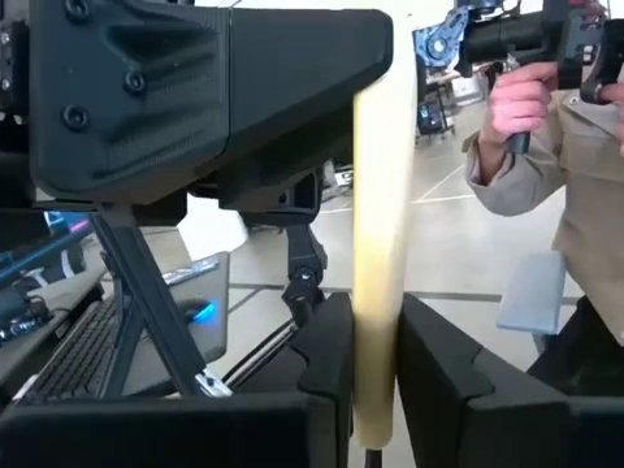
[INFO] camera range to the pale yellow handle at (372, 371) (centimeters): 9.1
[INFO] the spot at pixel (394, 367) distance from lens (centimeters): 9.5
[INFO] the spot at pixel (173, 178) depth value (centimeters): 10.3
